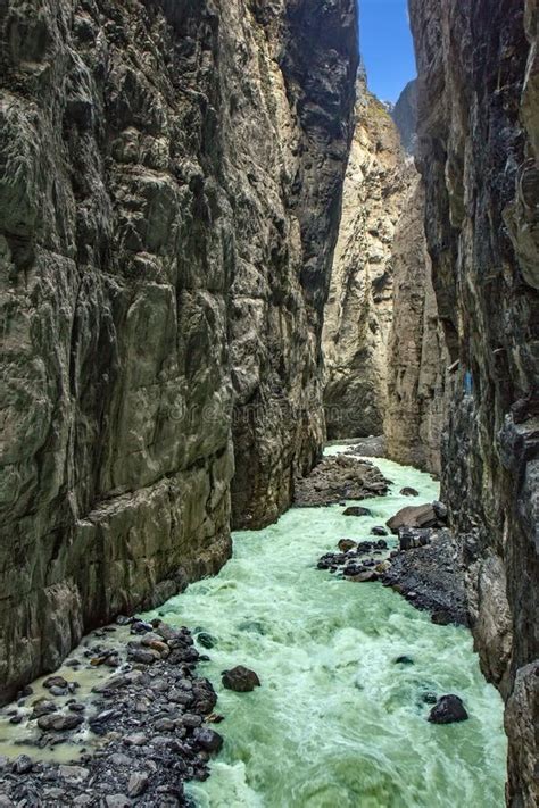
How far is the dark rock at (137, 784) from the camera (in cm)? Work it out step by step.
Edge pixels: (137, 771), (137, 797)
Actual size: about 29.4 cm
Size in pixels = 797 - 771 = 26 px
Focal length: about 590 px
Depth = focal length * actual size / size in pixels = 590 * 29.4 / 26 = 667.2 cm
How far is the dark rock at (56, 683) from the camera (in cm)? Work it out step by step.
Edge pixels: (42, 683), (68, 682)
Actual size: about 37.6 cm
Size in pixels = sqrt((68 - 42)^2 + (683 - 682)^2) = 26 px
Depth = focal length * actual size / size in pixels = 590 * 37.6 / 26 = 853.2 cm
